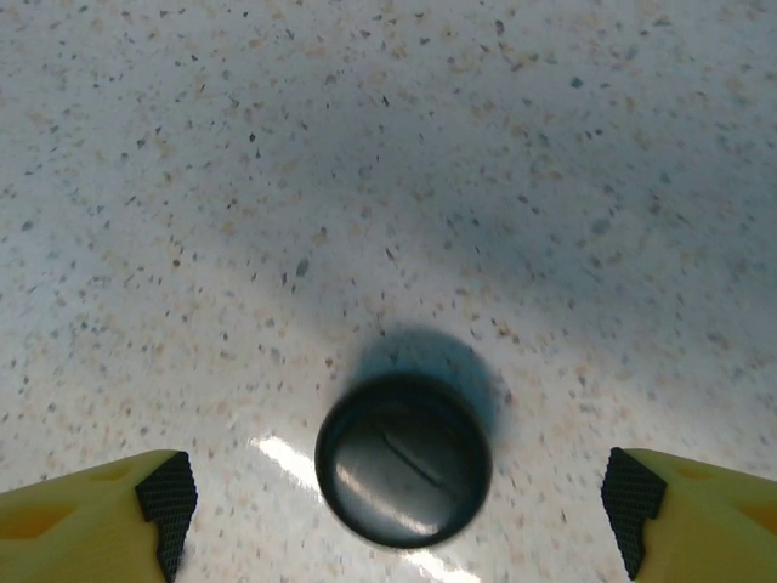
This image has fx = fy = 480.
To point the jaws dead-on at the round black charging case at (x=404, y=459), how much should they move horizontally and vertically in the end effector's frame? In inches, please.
0.1 to the right, then 0.8 down
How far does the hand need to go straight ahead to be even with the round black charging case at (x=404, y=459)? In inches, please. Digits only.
1.0
